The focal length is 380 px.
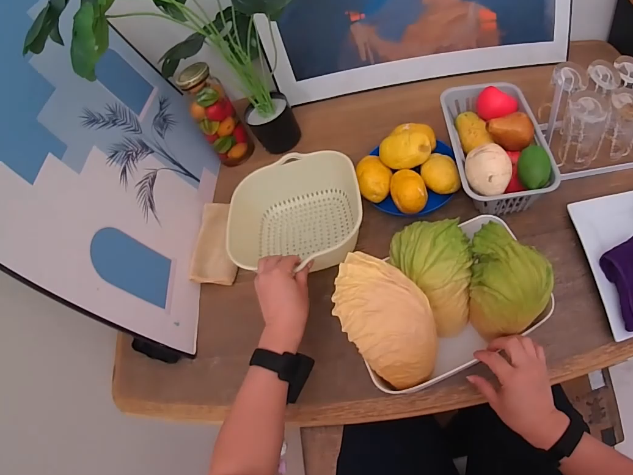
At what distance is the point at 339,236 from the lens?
55.4 centimetres

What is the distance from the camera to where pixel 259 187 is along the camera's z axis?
0.63 metres

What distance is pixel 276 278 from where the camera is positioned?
18.62 inches

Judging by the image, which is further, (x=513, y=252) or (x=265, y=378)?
(x=265, y=378)

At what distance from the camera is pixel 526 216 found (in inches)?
21.97

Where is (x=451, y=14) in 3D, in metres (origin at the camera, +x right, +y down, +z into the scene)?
(0.275, -0.477, 0.662)

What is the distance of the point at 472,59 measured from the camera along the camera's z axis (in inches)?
28.95

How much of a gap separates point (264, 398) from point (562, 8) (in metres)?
0.95

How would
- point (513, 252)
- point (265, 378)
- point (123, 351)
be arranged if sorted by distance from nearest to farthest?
point (513, 252) → point (265, 378) → point (123, 351)

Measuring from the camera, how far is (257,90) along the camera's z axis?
0.72 m

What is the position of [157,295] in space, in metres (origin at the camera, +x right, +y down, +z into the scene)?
(-0.270, 0.099, 0.586)

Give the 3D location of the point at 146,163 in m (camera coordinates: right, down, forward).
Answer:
(-0.327, -0.130, 0.648)

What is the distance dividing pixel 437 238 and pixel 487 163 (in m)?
0.17

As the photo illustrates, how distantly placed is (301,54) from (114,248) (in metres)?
0.55

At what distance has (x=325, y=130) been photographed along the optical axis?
0.82m

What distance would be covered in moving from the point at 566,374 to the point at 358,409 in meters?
0.30

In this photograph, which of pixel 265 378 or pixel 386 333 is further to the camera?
pixel 265 378

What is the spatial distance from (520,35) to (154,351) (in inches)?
39.62

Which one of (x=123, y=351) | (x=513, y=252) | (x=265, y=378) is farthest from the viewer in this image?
(x=123, y=351)

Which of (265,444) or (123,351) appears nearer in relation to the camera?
(265,444)

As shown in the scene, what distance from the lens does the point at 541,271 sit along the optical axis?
0.34 metres

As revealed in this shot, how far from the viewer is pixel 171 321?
59.7 cm

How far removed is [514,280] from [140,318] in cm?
52.7
